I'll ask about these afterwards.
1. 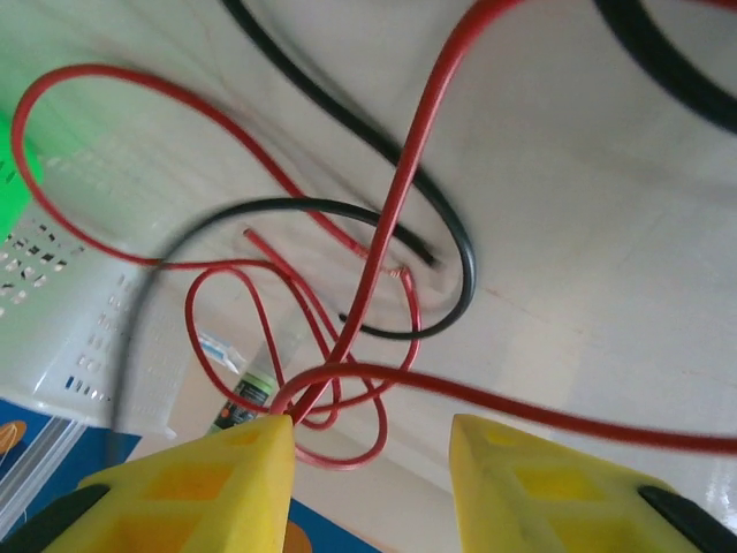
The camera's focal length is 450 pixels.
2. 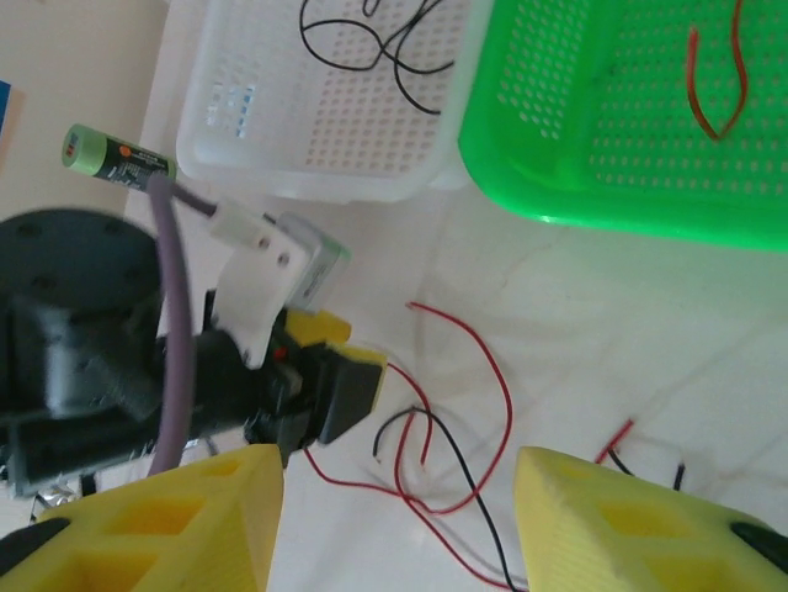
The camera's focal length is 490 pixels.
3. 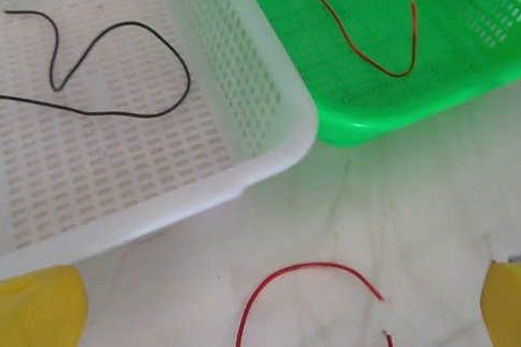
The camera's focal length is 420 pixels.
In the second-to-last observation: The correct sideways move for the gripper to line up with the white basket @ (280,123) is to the left.
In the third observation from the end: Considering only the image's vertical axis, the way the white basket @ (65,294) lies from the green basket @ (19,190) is down.
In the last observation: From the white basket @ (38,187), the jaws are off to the right as seen in the photo.
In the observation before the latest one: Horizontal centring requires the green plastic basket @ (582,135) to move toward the left.
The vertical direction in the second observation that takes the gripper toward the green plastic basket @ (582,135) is up.
